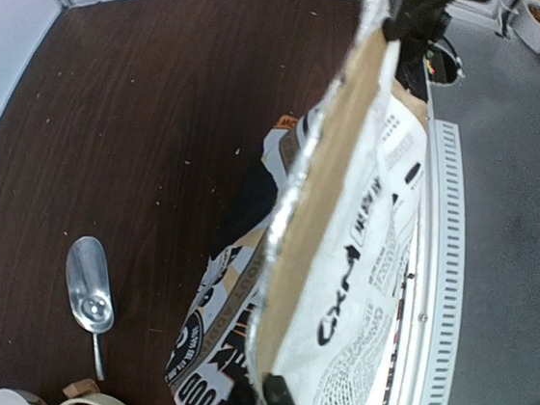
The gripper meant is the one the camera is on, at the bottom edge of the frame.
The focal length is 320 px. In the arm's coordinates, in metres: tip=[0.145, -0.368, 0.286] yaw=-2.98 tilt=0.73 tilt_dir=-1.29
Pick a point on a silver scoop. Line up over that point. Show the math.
Silver scoop: pixel (87, 265)
Spot straight below the gripper: (285, 340)
Offset right in the image ≈ -0.226 m
Offset up in the image ≈ 0.076 m
Image right, in the arm's axes = (cos(yaw), sin(yaw)) = (cos(-2.98), sin(-2.98)) = (-0.987, -0.161)
Image up, in the arm's axes = (-sin(yaw), cos(yaw)) = (0.161, -0.987)
Move = offset right * image right + offset up * image up = -0.226 * (-0.987, -0.161) + 0.076 * (0.161, -0.987) = (0.235, -0.039) m
New position = tip + move = (0.145, -0.368) + (0.235, -0.039) = (0.380, -0.407) m
Length of the move = sqrt(0.235^2 + (-0.039)^2) = 0.238 m
Lined up before the move (within 0.02 m)? 0.238 >= 0.02, so no
